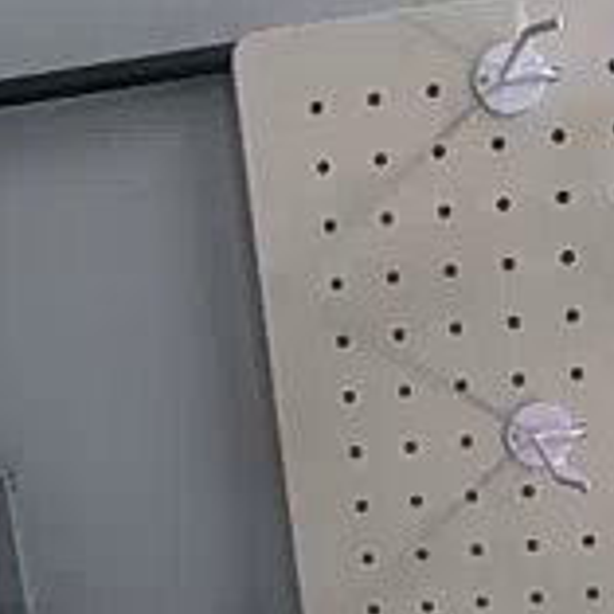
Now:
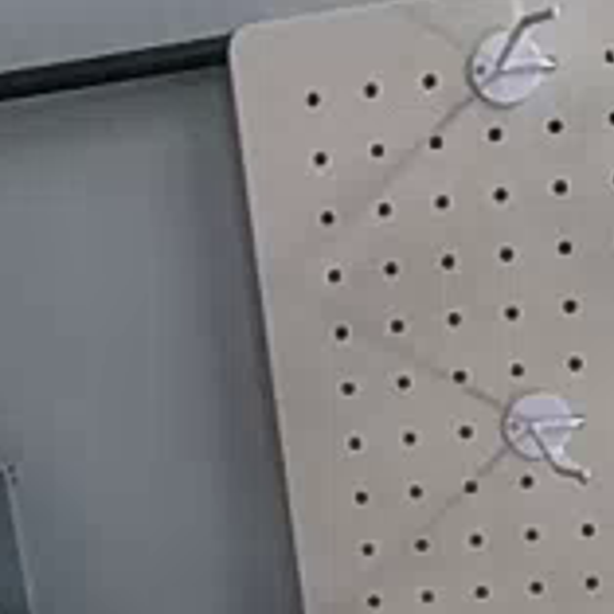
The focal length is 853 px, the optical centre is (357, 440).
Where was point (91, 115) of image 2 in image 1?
[95, 122]
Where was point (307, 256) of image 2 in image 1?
[309, 264]
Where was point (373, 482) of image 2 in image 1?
[373, 491]
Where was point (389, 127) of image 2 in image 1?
[392, 135]
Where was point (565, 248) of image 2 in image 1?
[567, 258]
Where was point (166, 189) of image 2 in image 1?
[168, 196]
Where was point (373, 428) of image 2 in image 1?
[374, 436]
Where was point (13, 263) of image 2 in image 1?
[15, 269]
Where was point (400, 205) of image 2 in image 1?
[403, 213]
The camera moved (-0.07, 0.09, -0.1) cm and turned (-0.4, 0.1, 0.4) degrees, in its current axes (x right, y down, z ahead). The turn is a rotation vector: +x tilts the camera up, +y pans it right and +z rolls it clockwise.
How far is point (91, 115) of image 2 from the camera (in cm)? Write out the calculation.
Same point in image 1: (95, 122)
Lens distortion: small
Without the rotation = (95, 122) rotated by (0.4, -0.1, -0.4) degrees = (90, 117)
Parallax in y = 117 − 115 = 2 px, too small to triangulate
Depth by eye ≈ 46.3 cm
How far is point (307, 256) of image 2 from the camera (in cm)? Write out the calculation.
Same point in image 1: (309, 264)
Lens distortion: small
Without the rotation = (309, 264) rotated by (0.4, -0.1, -0.4) degrees = (306, 258)
Parallax in y = 258 − 256 = 2 px, too small to triangulate
Depth by eye ≈ 43.4 cm
